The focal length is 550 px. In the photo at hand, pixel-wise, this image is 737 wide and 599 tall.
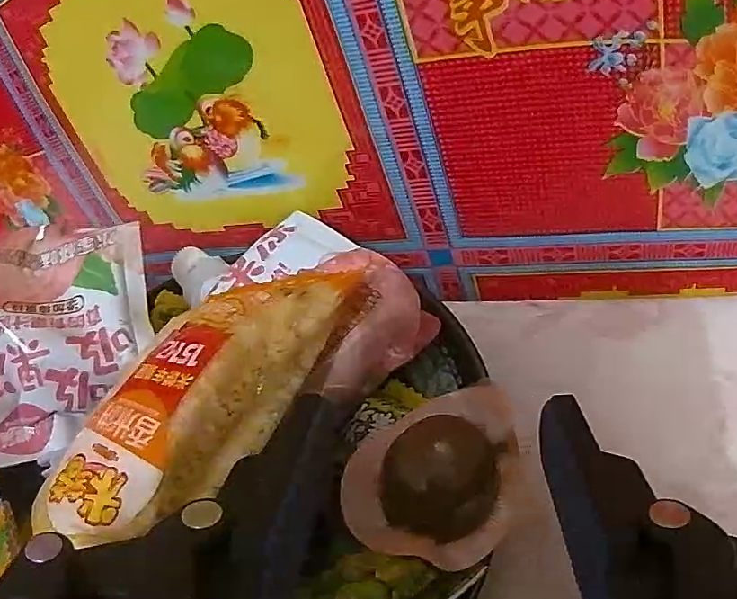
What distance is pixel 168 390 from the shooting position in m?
0.110

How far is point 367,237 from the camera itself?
0.192 metres

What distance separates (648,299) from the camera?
0.160m

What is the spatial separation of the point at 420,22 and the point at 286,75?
43mm

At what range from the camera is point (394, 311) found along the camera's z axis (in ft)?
0.459

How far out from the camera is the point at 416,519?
110mm

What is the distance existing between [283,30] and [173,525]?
0.123 metres

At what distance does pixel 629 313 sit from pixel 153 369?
135 millimetres

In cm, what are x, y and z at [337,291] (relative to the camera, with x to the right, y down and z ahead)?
(-0.8, -0.2, 13.5)

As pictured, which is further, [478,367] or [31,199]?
[31,199]

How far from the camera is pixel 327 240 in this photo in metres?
0.159

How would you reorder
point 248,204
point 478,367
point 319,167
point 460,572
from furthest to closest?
point 248,204 → point 319,167 → point 478,367 → point 460,572

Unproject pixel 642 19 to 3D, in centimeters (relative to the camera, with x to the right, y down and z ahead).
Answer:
(6.4, -6.7, 10.7)

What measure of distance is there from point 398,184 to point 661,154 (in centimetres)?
8.0

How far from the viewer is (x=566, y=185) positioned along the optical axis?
0.152 metres

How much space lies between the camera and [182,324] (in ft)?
0.418

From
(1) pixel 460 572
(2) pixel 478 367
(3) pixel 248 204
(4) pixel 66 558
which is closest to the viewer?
(4) pixel 66 558

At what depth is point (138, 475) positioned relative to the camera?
0.099m

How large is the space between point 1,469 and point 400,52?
0.512 ft

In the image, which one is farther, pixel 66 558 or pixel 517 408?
pixel 517 408

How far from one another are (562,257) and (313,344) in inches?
3.63

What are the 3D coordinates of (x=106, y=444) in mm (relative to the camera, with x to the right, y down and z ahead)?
(-54, 30, 102)

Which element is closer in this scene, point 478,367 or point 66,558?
point 66,558
